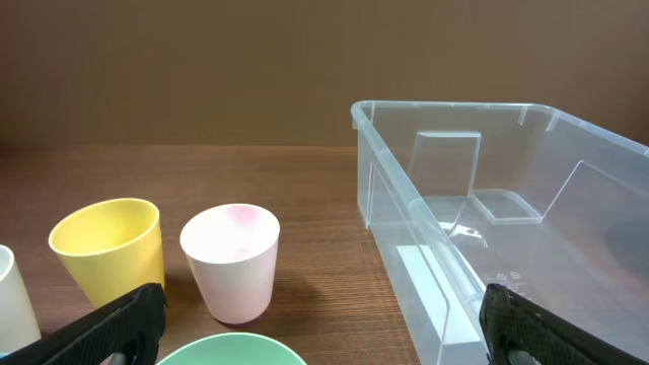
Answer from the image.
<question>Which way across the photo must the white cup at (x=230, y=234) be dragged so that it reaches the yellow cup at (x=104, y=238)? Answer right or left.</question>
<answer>left</answer>
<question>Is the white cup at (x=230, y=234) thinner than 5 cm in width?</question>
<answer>no</answer>
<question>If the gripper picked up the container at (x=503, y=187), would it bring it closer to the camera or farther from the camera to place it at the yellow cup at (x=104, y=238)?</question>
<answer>closer</answer>
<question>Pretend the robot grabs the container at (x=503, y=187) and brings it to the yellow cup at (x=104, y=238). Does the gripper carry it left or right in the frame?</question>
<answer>left</answer>
